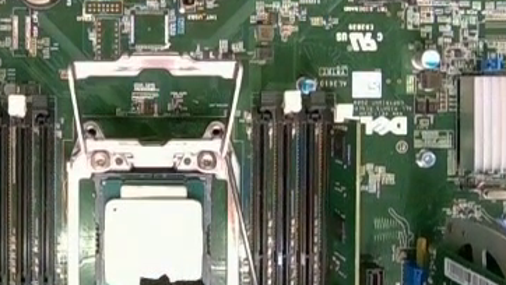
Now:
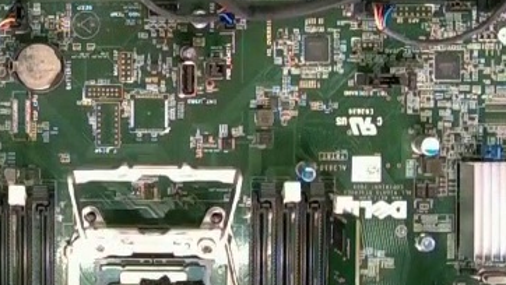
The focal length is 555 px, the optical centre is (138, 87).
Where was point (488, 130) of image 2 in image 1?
[488, 46]
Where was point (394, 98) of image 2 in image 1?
[394, 13]
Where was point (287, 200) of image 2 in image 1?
[287, 110]
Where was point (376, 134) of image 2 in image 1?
[376, 50]
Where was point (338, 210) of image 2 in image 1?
[339, 119]
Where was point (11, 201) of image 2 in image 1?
[11, 112]
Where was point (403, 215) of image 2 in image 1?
[403, 131]
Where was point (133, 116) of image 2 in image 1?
[133, 32]
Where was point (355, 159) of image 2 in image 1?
[356, 75]
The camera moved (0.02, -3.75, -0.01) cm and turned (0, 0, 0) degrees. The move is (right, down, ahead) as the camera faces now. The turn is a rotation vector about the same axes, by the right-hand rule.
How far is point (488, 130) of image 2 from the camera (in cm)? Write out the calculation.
In image 1: (488, 46)
Lens distortion: small
Corrected for the turn = (488, 46) rotated by (0, 0, 0) degrees = (488, 46)
Disparity in y = 46 - 130 = -84 px
Pixels from centre = 46 - 87 = -41 px
Depth = (focal length · move down - pixels from centre · move ahead) / disparity = (555 · (-3.75) - (-41) · (-0.01)) / (-84) = (-2081.25 - 0.41) / (-84) = -2081.66 / (-84) = 24.8 cm
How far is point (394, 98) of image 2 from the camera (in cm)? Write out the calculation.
In image 1: (394, 13)
Lens distortion: small
Corrected for the turn = (394, 13) rotated by (0, 0, 0) degrees = (394, 13)
Disparity in y = 13 - 98 = -85 px
Pixels from centre = 13 - 87 = -74 px
Depth = (focal length · move down - pixels from centre · move ahead) / disparity = (555 · (-3.75) - (-74) · (-0.01)) / (-85) = (-2081.25 - 0.74) / (-85) = -2081.99 / (-85) = 24.5 cm
